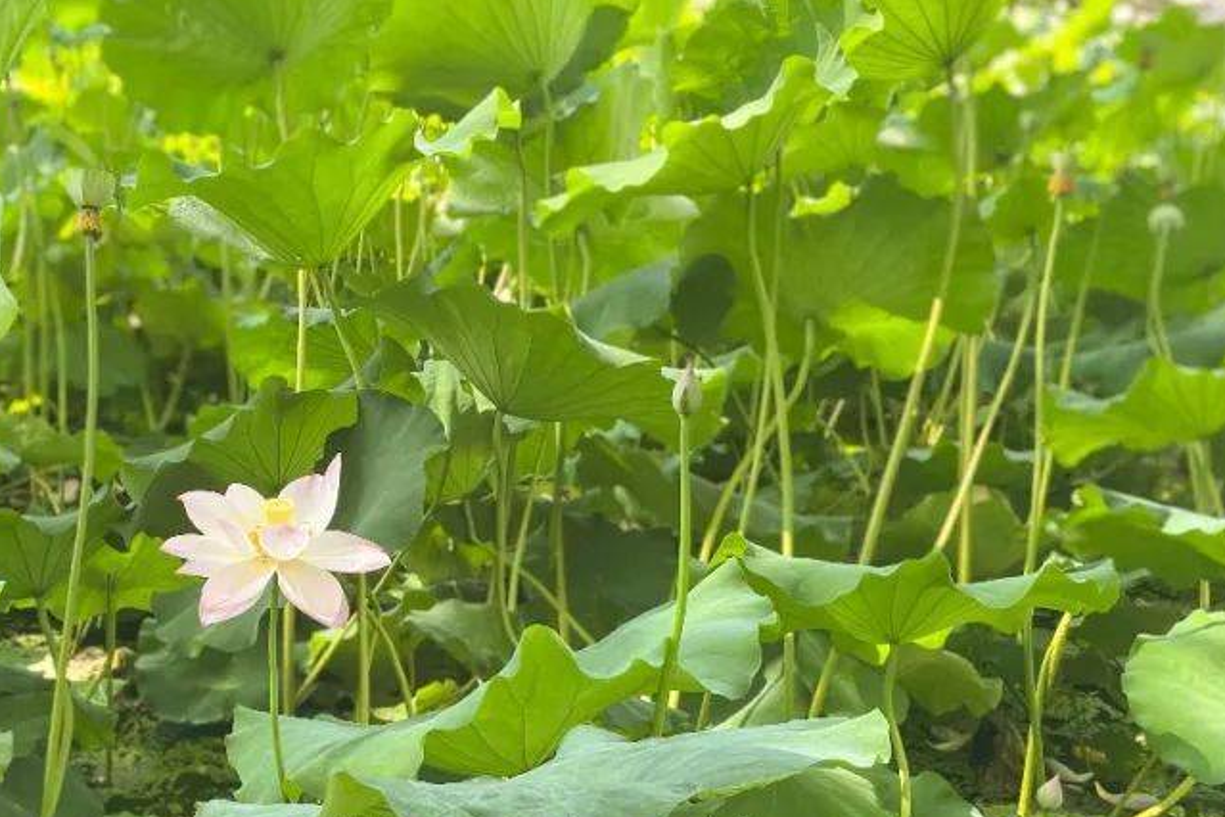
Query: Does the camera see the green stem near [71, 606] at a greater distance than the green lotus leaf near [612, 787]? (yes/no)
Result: yes
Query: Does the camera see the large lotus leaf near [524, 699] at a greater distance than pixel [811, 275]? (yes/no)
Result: no
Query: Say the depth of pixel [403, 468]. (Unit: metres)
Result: 2.664 m
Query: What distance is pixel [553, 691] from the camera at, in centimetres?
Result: 208.4 cm
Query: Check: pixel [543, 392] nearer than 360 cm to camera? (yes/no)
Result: yes
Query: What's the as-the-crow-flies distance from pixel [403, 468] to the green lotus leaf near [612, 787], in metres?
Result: 0.760 m
